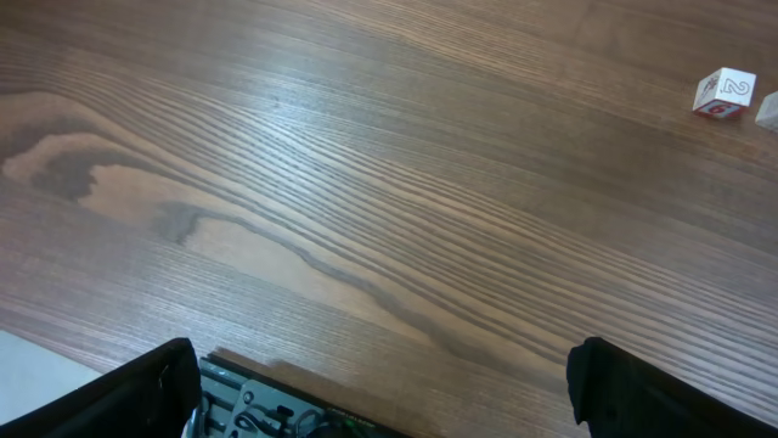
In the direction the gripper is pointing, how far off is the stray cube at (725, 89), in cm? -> 28.9 centimeters.
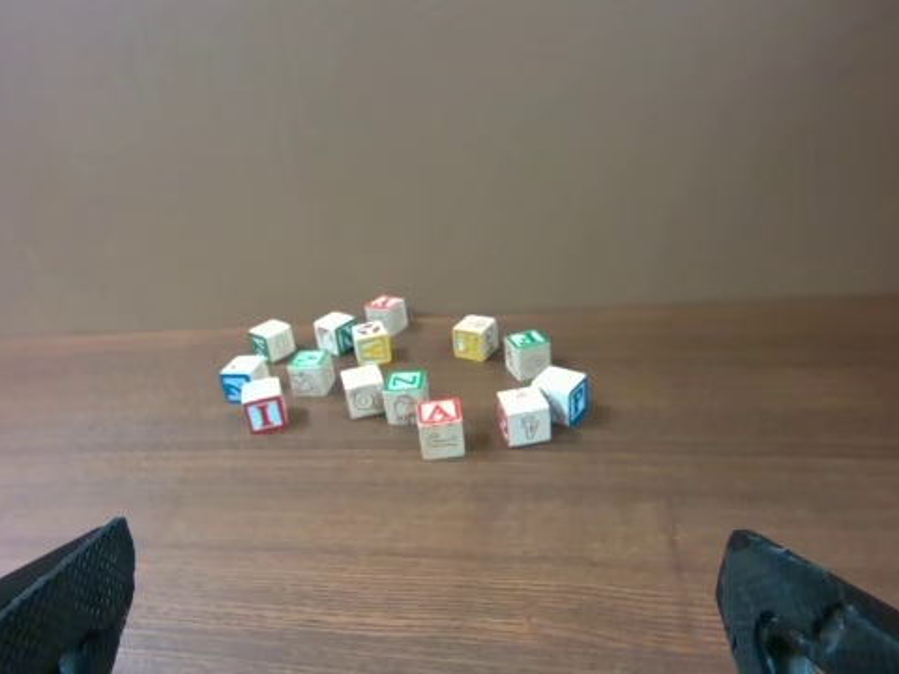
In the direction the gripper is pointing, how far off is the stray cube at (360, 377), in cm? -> 35.1 centimeters.
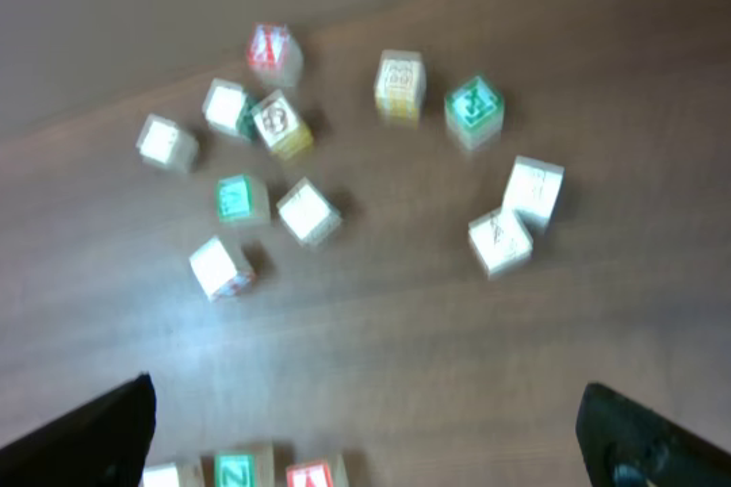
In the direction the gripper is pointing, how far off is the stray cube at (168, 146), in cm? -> 28.3 centimeters.
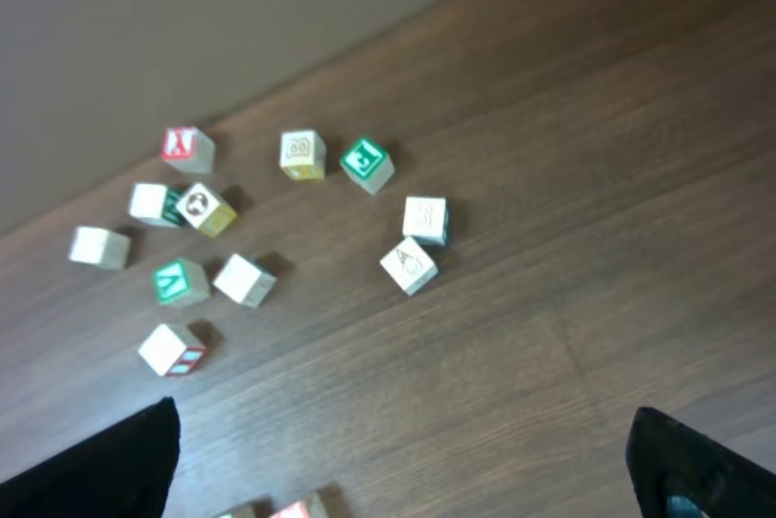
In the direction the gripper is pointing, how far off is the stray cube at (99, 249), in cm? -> 29.0 centimeters.
